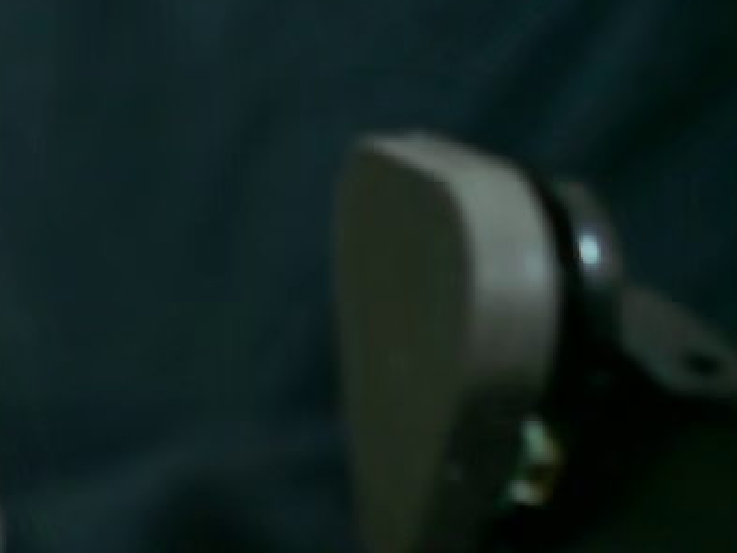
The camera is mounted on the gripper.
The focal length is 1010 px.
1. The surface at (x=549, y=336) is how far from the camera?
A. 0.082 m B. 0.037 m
A. 0.082 m
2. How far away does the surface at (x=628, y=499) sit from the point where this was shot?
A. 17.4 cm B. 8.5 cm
B. 8.5 cm
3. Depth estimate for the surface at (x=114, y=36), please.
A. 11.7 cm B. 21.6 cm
B. 21.6 cm
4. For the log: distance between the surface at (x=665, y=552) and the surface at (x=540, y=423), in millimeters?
13 mm
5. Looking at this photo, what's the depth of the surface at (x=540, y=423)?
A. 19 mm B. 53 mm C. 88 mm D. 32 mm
C. 88 mm
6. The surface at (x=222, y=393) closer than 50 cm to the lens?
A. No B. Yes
B. Yes
